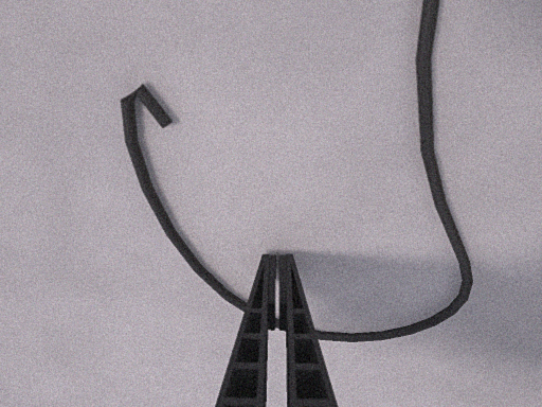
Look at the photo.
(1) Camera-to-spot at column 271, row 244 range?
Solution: 134 millimetres
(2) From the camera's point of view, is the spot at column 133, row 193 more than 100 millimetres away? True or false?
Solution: True
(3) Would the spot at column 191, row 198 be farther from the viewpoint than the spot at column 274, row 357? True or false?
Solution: False
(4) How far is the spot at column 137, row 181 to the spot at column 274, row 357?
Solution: 107 millimetres
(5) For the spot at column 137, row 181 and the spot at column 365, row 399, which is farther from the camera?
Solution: The spot at column 365, row 399
